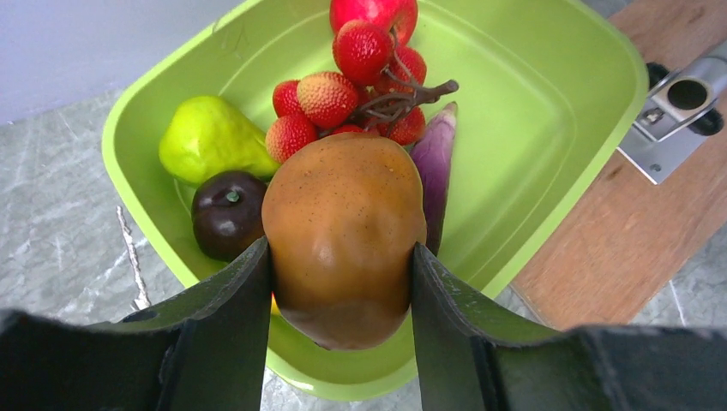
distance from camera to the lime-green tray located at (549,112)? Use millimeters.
346 millimeters
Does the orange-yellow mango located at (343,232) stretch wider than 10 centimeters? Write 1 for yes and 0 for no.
0
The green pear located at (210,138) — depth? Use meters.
0.262 meters
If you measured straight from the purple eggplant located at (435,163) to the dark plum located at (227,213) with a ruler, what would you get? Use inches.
6.2 inches
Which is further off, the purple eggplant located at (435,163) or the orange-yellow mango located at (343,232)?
the purple eggplant
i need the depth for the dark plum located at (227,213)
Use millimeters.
248 millimeters
